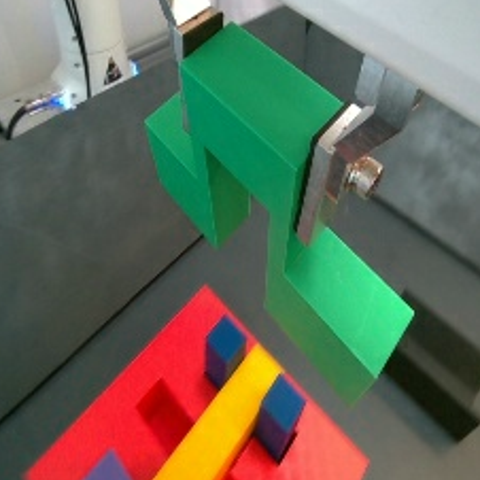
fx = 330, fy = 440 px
Query: Give an estimate of the overall length of the blue block at (226, 343). I need it in m. No need to be exact.
Result: 0.05 meters
Query: Determine the distance from the blue block at (226, 343) to the red board at (151, 406). I need it in m. No need to be exact.
Result: 0.12 meters
